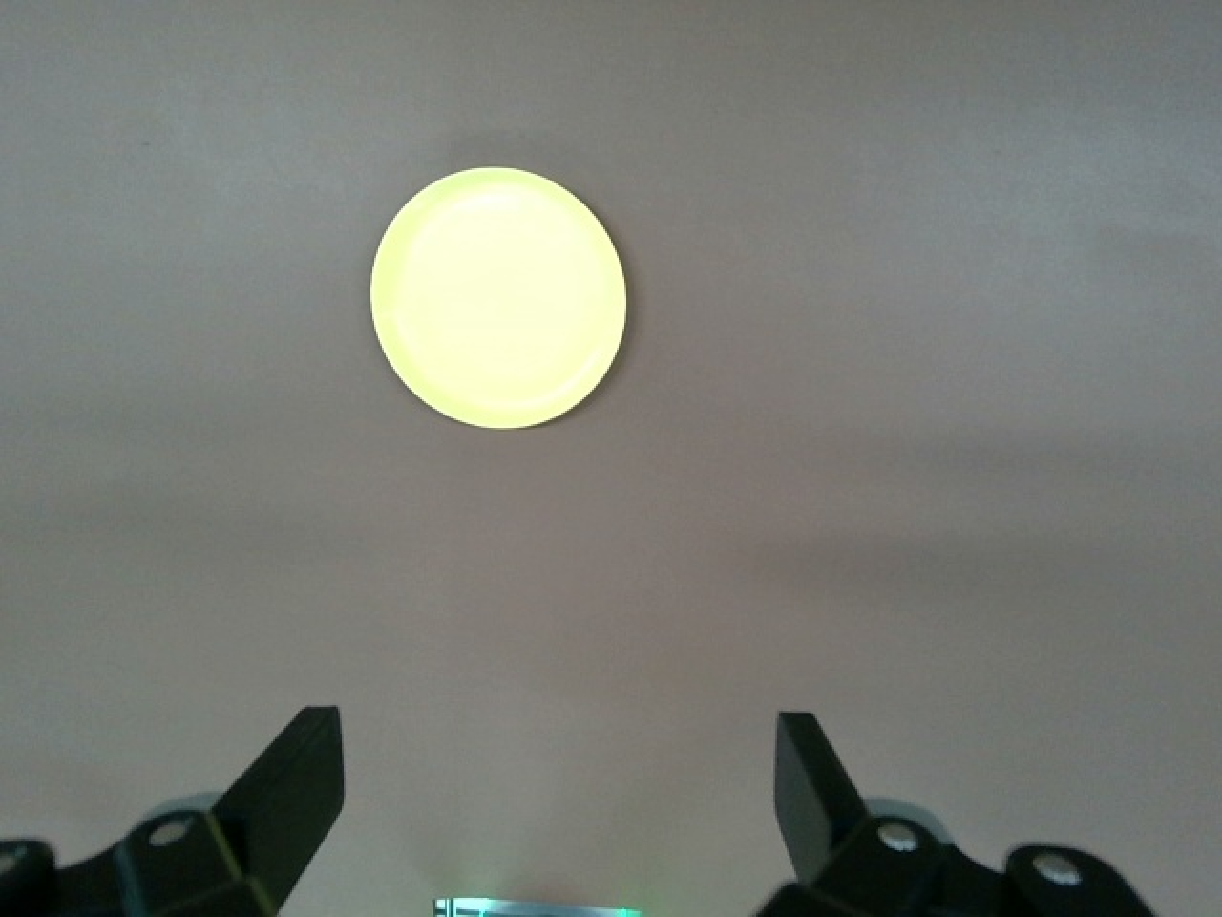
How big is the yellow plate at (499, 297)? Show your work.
Real span ≈ 18.4 cm
Edges: (498, 169), (498, 426)
Span in pixels = 426 - 169 = 257 px
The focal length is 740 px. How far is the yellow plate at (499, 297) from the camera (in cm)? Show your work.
Distance from the camera = focal length × real span / span in pixels = 740 × 18.4 / 257 = 53.0 cm
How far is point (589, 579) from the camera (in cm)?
59.9
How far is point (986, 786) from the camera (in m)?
0.630
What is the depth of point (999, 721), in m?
0.615
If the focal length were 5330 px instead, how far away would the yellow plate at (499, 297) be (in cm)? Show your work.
Distance from the camera = focal length × real span / span in pixels = 5330 × 18.4 / 257 = 381.6 cm
